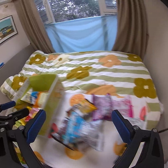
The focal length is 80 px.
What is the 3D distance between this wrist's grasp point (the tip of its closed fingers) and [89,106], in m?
0.19

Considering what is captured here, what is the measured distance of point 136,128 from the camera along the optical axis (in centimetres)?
6.4

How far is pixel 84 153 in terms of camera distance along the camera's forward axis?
8.97 inches

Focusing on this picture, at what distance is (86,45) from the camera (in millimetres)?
1404

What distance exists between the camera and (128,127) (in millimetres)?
69

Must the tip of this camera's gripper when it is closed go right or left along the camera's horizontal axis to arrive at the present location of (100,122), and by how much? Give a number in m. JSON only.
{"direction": "right", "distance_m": 0.069}

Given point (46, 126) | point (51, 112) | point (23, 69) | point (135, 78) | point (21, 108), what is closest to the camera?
point (46, 126)

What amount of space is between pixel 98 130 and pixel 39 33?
1727 mm

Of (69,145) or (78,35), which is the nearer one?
(69,145)

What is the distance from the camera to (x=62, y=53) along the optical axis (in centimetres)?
132.1

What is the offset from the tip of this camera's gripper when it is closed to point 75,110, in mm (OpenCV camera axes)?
(-25, 61, 179)

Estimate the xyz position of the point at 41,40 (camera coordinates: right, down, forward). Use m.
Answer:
(-0.813, -0.890, 1.234)

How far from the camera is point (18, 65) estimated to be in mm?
1039

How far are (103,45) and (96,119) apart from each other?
1405mm

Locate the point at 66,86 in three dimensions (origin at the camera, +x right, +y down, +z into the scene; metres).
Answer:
(-0.168, 0.025, 0.763)

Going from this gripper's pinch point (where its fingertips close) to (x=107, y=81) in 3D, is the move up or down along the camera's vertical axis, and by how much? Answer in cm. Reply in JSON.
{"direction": "up", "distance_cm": 6.5}

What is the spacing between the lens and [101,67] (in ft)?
2.92

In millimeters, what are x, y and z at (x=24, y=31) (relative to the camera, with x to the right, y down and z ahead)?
(-1249, -1180, 1082)

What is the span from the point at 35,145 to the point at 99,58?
1.09 meters

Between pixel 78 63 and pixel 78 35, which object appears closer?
pixel 78 63

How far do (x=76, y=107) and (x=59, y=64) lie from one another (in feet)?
3.05

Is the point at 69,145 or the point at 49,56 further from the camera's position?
the point at 49,56

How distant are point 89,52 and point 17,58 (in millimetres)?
1290

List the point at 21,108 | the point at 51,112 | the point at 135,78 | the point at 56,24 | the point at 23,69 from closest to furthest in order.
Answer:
the point at 51,112 → the point at 21,108 → the point at 135,78 → the point at 23,69 → the point at 56,24

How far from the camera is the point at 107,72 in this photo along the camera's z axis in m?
0.82

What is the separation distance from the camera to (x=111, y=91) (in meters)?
0.65

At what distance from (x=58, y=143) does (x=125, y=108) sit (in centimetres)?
32.8
